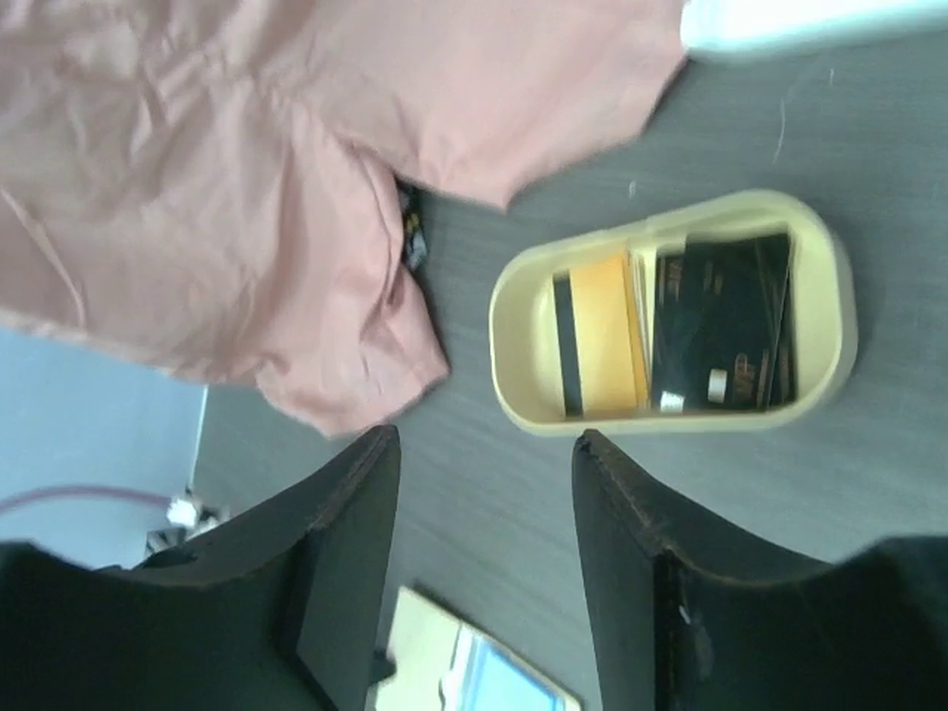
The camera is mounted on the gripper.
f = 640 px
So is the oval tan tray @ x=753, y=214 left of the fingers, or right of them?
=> Right.
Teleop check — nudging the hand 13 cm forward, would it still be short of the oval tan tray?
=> Yes.
